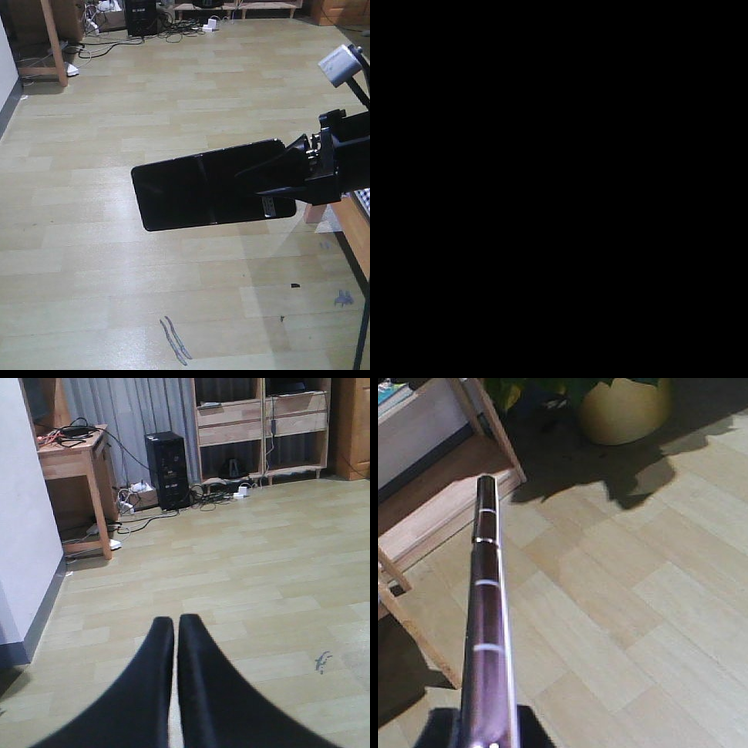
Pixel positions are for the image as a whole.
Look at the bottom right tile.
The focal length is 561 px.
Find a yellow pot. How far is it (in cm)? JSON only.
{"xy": [624, 404], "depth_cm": 163.7}
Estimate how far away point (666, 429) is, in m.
1.735
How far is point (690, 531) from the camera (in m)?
1.478
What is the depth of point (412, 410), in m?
1.879
